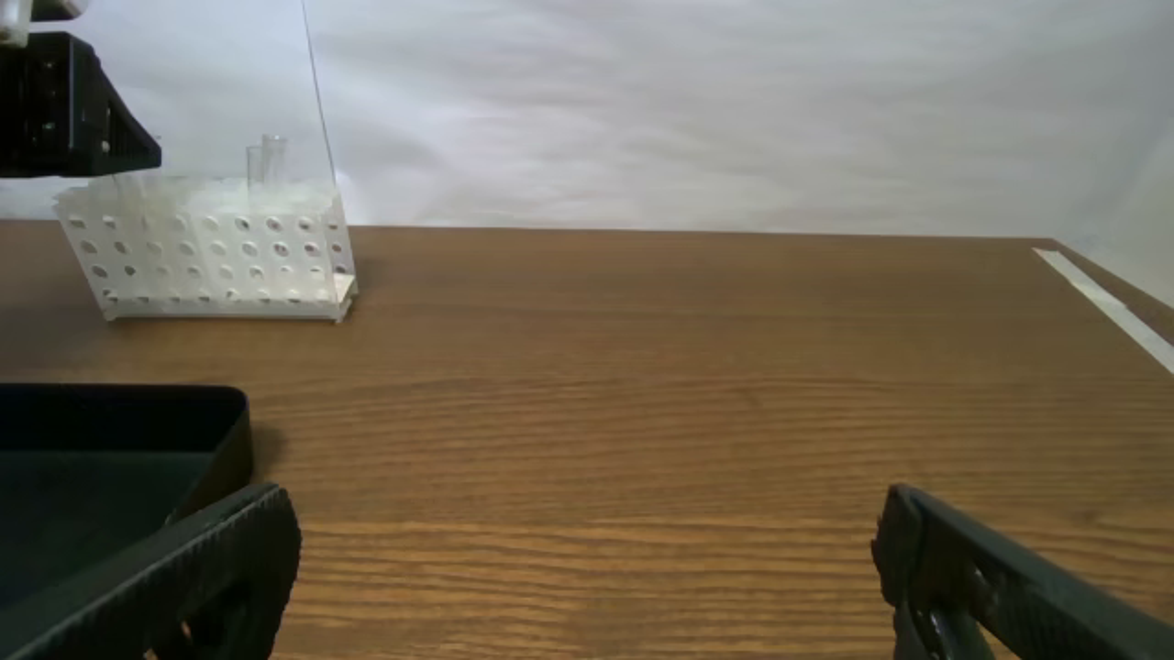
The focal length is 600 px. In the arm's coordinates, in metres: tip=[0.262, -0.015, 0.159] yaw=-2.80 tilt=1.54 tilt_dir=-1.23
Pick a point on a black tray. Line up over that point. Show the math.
Black tray: pixel (123, 455)
Going straight down, the gripper lands: below the image
Gap right in the image ≈ -0.256 m
Gap up in the image ≈ 0.177 m
Image right, in the arm's axes = (cos(yaw), sin(yaw)) = (cos(-2.80), sin(-2.80)) = (-0.942, -0.335)
Image up, in the arm's axes = (-sin(yaw), cos(yaw)) = (0.335, -0.942)
Move = gap right × image right + gap up × image up = -0.256 × (-0.942, -0.335) + 0.177 × (0.335, -0.942) = (0.300, -0.081) m
Goal = tip + move = (0.262, -0.015) + (0.300, -0.081) = (0.562, -0.096) m
Distance to move = √(0.300² + (-0.081)²) = 0.311 m
Lined up already (within 0.02 m)? 0.311 ≥ 0.02, so no
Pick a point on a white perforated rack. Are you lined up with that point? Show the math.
White perforated rack: pixel (193, 248)
Going straight down, the gripper lands: below the image
Gap right in the image ≈ -0.285 m
Gap up in the image ≈ 0.325 m
Image right, in the arm's axes = (cos(yaw), sin(yaw)) = (cos(-2.80), sin(-2.80)) = (-0.942, -0.335)
Image up, in the arm's axes = (-sin(yaw), cos(yaw)) = (0.335, -0.942)
Move = gap right × image right + gap up × image up = -0.285 × (-0.942, -0.335) + 0.325 × (0.335, -0.942) = (0.377, -0.211) m
Goal = tip + move = (0.262, -0.015) + (0.377, -0.211) = (0.639, -0.226) m
Distance to move = √(0.377² + (-0.211)²) = 0.432 m
Lined up (within 0.02 m)? 0.432 ≥ 0.02, so no
